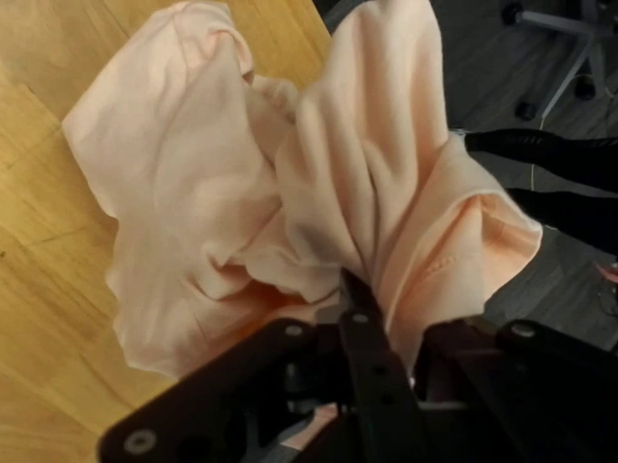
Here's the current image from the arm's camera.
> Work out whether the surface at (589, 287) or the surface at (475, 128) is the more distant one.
The surface at (589, 287).
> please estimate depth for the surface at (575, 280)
Approximately 102.5 inches.
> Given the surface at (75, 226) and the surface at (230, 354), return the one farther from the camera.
The surface at (75, 226).
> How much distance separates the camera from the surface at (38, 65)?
Approximately 12.1 inches.
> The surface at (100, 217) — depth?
Approximately 13.7 inches.
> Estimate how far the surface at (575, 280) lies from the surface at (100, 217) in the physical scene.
Approximately 109.2 inches.
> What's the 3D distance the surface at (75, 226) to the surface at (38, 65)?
Approximately 4.4 inches.
